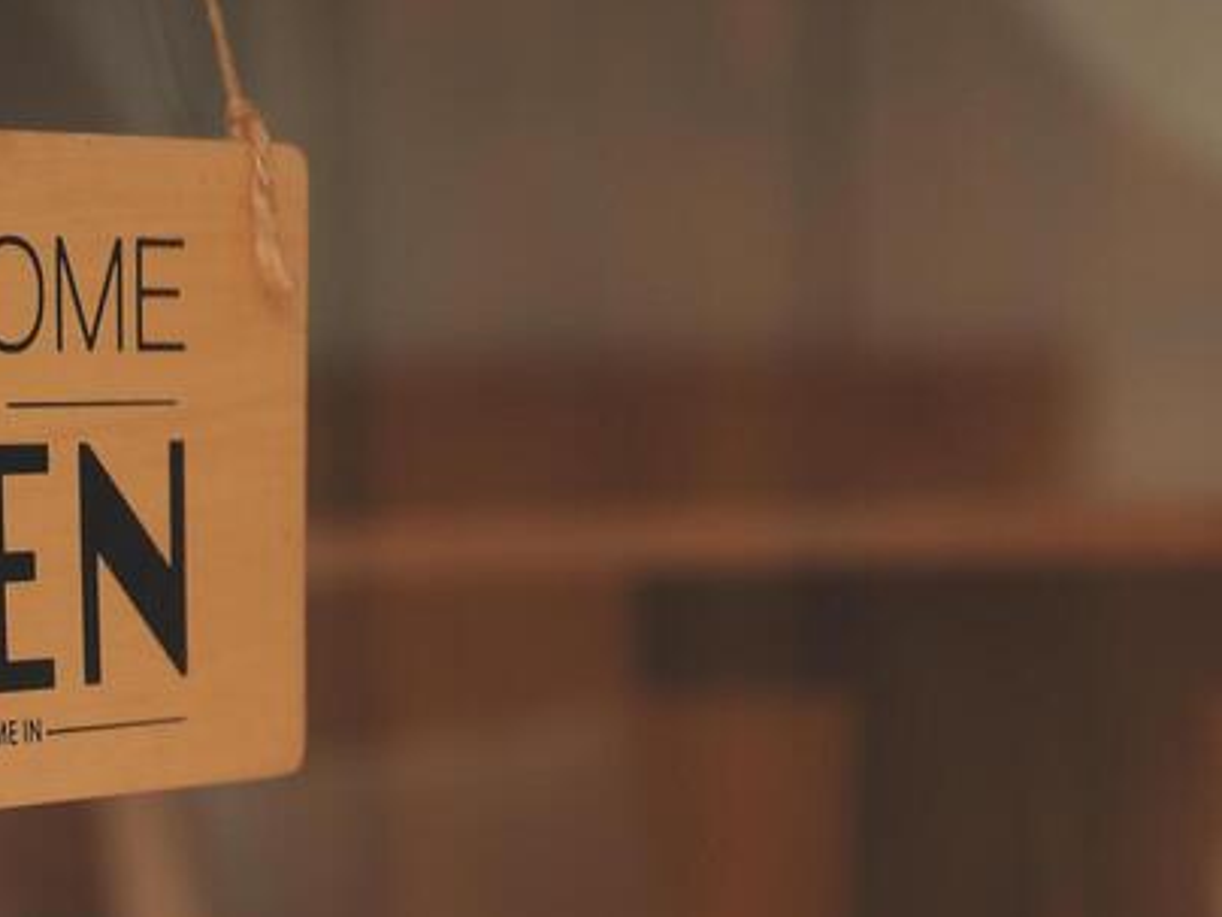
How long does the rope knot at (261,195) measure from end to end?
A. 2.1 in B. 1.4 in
A. 2.1 in
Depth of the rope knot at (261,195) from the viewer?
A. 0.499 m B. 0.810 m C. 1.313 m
C. 1.313 m
